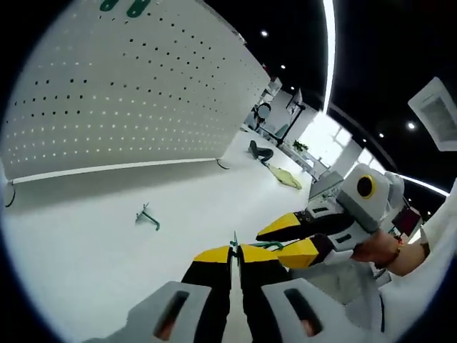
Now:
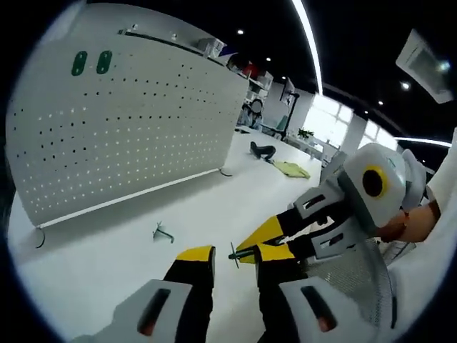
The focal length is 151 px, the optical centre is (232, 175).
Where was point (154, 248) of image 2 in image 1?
[136, 232]
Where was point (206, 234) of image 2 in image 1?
[195, 226]
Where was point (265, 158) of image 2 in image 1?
[262, 160]
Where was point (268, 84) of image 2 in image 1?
[276, 91]
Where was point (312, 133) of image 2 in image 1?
[306, 148]
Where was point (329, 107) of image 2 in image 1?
[329, 127]
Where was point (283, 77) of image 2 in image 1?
[292, 88]
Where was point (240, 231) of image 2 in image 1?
[231, 230]
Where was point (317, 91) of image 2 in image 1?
[321, 109]
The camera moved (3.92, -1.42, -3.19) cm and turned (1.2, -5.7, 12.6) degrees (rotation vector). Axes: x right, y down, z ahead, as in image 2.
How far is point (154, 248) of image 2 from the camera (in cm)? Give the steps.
Same point in image 1: (136, 232)
Lens distortion: too large to triangulate
Estimated depth ≈ 24.3 cm
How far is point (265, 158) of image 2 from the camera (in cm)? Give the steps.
Same point in image 1: (262, 160)
Lens distortion: small
Without the rotation = (262, 160) rotated by (-1.2, 5.7, -12.6) degrees = (274, 155)
Disparity in x = 274 − 265 = 9 px, too small to triangulate
Estimated depth ≈ 94.6 cm
